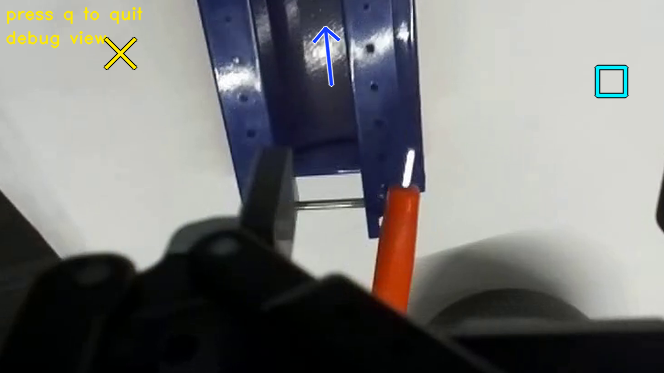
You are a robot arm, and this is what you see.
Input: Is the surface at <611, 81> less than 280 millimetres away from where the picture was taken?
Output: No
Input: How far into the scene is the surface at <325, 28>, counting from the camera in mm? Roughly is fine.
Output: Approximately 400 millimetres
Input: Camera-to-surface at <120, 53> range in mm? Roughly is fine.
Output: Approximately 442 millimetres
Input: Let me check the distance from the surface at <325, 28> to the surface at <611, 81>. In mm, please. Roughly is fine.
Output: Approximately 197 millimetres
